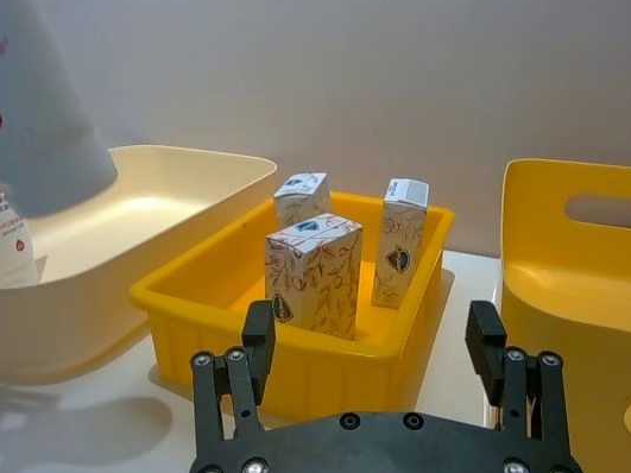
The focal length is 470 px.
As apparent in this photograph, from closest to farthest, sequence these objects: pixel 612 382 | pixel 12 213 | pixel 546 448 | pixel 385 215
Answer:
pixel 546 448 → pixel 612 382 → pixel 385 215 → pixel 12 213

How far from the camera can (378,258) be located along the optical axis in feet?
1.28

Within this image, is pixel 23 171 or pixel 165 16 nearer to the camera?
pixel 23 171

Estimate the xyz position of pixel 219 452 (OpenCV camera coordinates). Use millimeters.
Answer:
(-24, 53, 118)

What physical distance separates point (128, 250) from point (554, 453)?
1.005 feet

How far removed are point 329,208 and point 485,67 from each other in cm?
20.6

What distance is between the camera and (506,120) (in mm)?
449

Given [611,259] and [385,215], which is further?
[611,259]

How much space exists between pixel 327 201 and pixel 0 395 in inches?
10.87

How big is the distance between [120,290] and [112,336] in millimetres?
37

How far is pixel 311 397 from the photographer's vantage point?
0.910 feet

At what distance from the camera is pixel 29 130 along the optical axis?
0.642ft

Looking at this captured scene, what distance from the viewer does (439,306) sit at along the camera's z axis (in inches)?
16.58

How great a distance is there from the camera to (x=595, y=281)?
0.45 metres

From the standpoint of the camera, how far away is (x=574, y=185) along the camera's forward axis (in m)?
0.43

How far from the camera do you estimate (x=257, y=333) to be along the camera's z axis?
0.516ft

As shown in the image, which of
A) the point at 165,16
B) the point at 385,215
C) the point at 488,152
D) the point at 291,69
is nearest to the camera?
the point at 385,215

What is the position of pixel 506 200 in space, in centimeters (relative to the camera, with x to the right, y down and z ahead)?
(18.5, -3.5, 44.0)

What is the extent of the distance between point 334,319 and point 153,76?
1.435 feet

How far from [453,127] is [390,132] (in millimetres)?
68

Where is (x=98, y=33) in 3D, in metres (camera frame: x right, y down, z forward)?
(-0.282, -0.264, 0.611)

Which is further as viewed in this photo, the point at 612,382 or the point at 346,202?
the point at 346,202

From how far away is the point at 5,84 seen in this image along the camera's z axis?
187 millimetres
